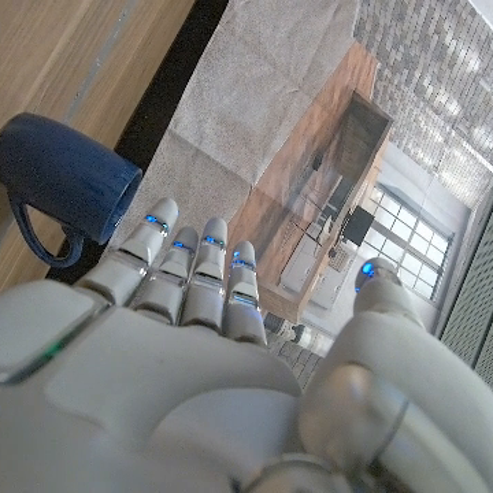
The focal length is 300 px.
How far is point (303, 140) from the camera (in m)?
0.662
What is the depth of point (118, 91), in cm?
45.9
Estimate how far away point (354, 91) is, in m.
0.692
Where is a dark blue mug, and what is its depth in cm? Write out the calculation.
Pixel: (65, 175)
Endpoints: (23, 236), (84, 136)
Size in the image = sqrt((84 - 23)^2 + (236 - 136)^2) = 117 px
Actual size ≈ 10.5 cm
Depth = focal length * actual size / size in the image = 300 * 10.5 / 117 = 26.9 cm
